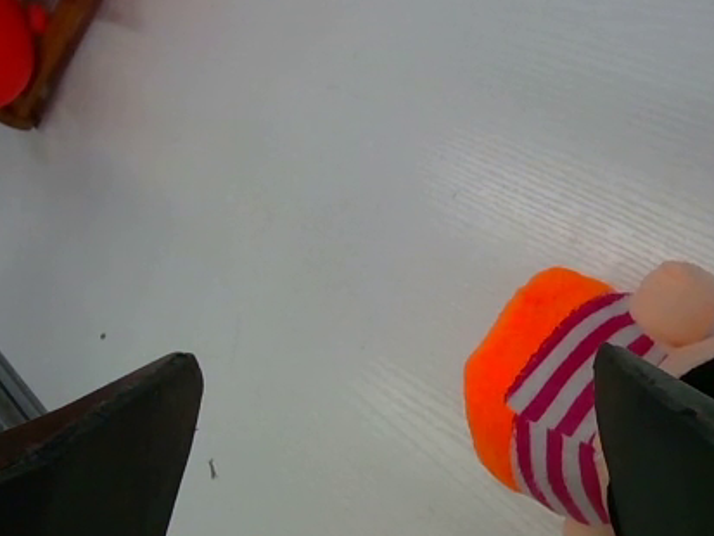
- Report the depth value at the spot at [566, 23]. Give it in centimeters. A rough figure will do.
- roughly 32 cm
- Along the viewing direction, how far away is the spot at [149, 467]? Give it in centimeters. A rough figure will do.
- roughly 12 cm
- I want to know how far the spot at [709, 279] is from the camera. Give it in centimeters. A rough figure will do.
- roughly 22 cm
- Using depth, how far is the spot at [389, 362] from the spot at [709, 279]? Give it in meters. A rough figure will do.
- roughly 0.18 m
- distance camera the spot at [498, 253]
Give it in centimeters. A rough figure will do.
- roughly 33 cm
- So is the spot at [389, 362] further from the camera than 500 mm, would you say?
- no
